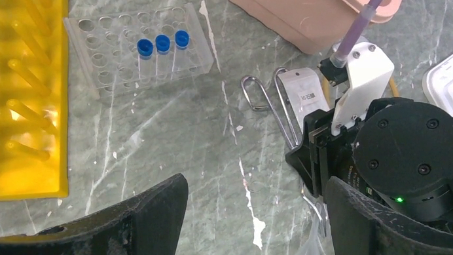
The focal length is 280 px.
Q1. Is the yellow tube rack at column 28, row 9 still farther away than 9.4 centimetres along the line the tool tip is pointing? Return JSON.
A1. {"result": true}

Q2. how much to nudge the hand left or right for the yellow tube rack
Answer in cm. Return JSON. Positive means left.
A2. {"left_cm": 23}

